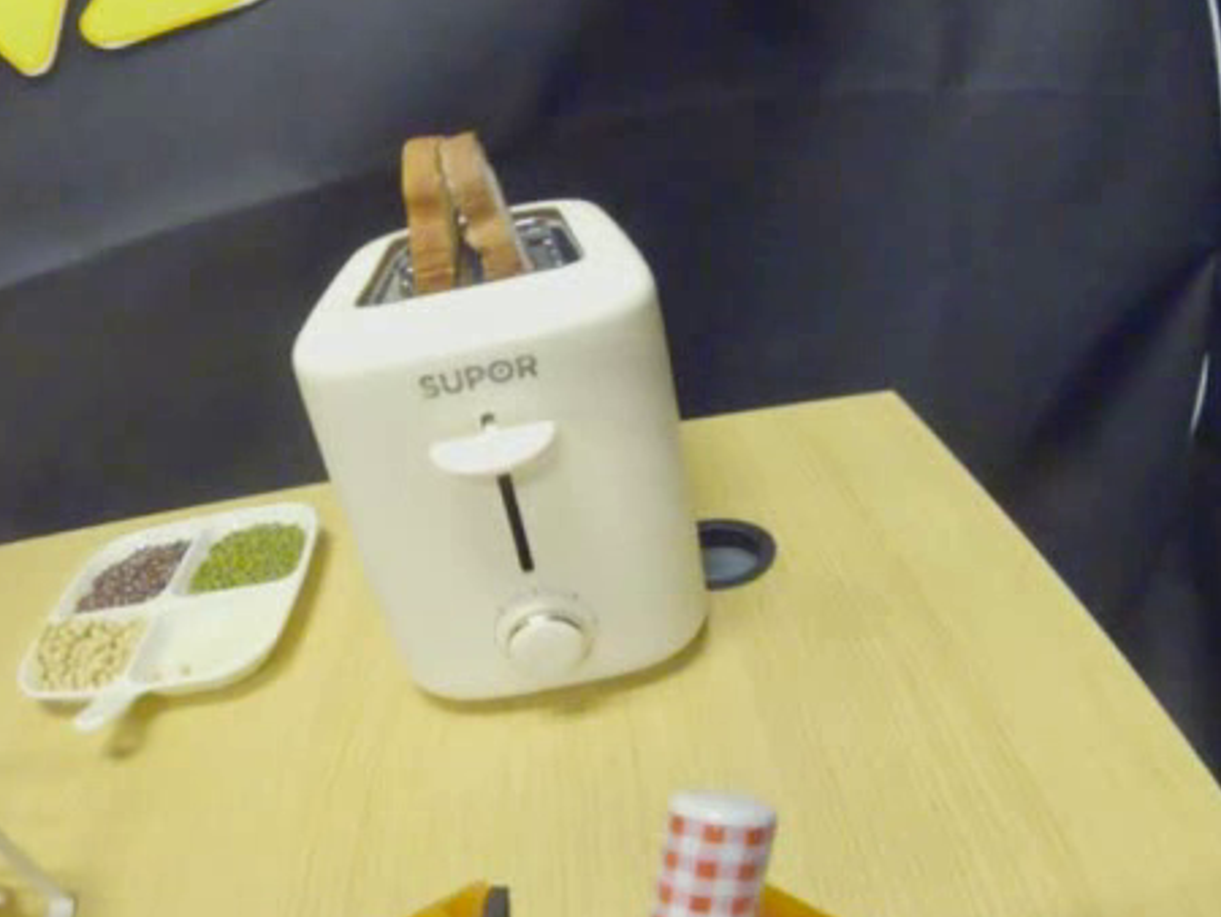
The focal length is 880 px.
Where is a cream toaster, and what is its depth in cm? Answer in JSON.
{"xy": [489, 389], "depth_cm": 25.8}
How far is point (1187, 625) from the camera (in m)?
0.714
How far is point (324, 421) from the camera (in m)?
0.267
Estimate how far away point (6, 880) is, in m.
0.259
